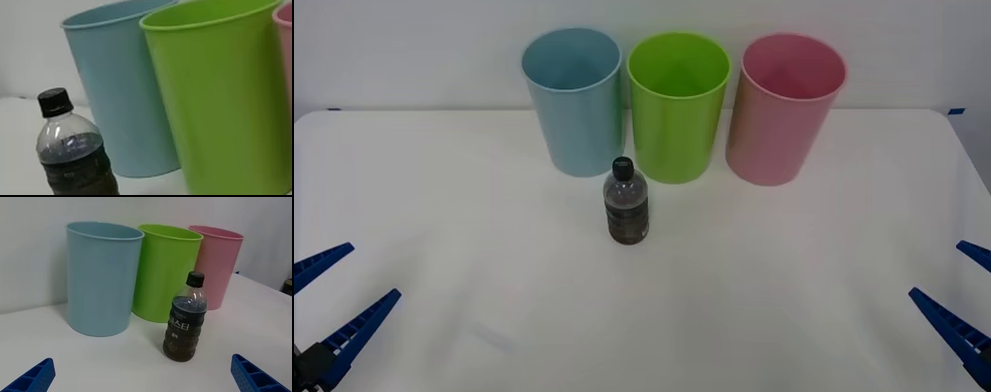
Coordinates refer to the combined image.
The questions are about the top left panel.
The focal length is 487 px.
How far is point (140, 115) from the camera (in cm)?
64.5
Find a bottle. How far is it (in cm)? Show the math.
Pixel: (83, 177)
Endpoints: (49, 182), (108, 159)
Size in the image = √((108 − 49)² + (182 − 159)²) = 63 px
Physical size ≈ 6.5 cm
Distance = focal length × physical size ÷ size in the image = 487 × 6.5 ÷ 63 = 50.2 cm
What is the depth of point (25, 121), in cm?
100.1
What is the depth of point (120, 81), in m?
0.624
